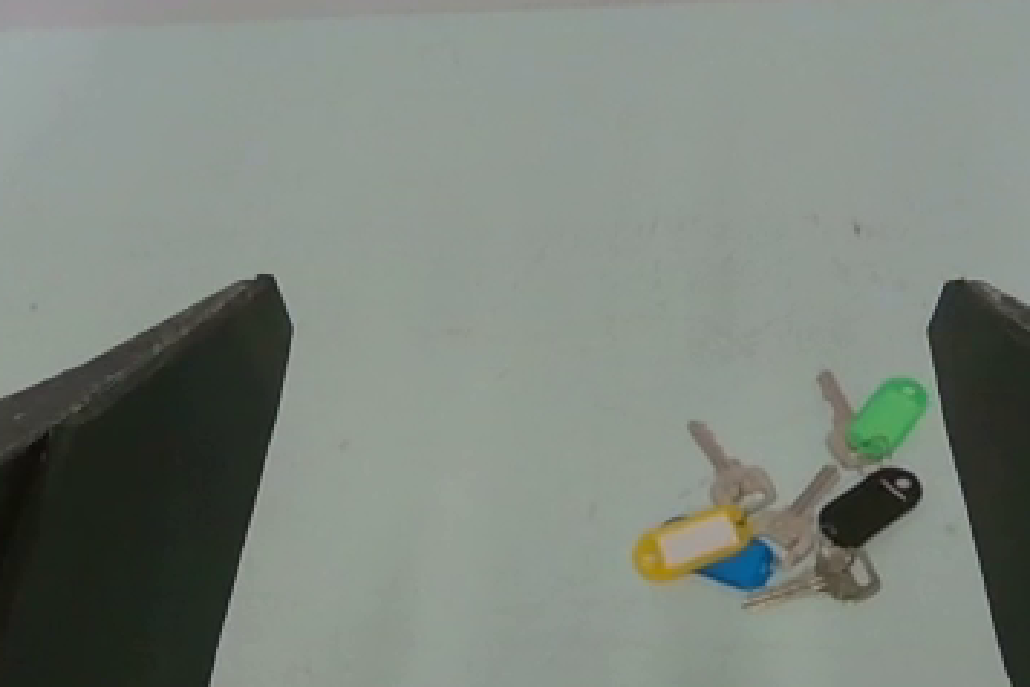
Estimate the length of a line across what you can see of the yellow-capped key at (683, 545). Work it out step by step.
Physical size: about 4.7 cm
Opposite edges: (635, 566), (744, 520)
Size in pixels = sqrt((744 - 635)^2 + (566 - 520)^2) = 118 px
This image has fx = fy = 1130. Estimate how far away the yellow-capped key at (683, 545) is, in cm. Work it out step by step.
Depth = focal length * physical size / size in pixels = 1130 * 4.7 / 118 = 45.0 cm
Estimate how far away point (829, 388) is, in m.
0.507
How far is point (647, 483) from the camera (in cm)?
47.7
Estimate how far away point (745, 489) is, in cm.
47.0
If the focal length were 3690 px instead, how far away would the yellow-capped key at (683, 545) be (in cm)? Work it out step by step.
Depth = focal length * physical size / size in pixels = 3690 * 4.7 / 118 = 147.0 cm
